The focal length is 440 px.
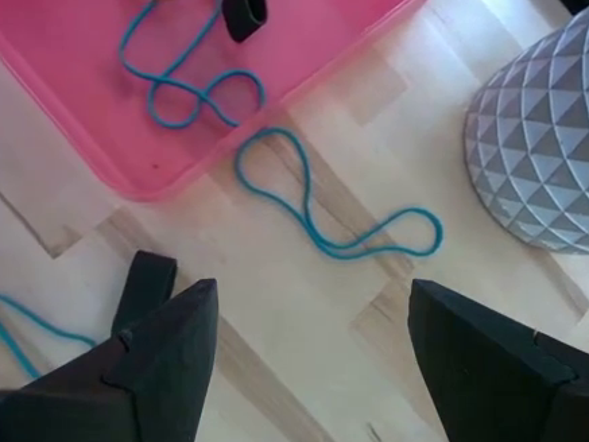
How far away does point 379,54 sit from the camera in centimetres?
27.7

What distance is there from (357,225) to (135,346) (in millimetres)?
198

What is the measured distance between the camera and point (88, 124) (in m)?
0.229

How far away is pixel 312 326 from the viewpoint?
241 mm

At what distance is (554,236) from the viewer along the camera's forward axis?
0.243m

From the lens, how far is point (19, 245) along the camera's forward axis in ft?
0.699

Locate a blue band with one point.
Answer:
[314,229]

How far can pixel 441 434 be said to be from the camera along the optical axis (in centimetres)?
24.8

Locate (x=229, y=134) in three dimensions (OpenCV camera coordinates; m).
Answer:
(-0.036, -0.049, 0.246)

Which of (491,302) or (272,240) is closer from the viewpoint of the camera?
(272,240)

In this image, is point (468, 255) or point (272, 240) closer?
point (272, 240)

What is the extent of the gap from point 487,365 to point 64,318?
204 mm

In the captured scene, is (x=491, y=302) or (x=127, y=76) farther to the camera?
(x=491, y=302)

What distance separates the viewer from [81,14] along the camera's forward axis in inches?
9.32

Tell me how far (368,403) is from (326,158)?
0.140 metres

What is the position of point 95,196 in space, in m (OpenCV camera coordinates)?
(-0.104, -0.013, 0.225)

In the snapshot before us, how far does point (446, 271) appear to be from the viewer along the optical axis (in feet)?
0.867

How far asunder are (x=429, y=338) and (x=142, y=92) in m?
0.206
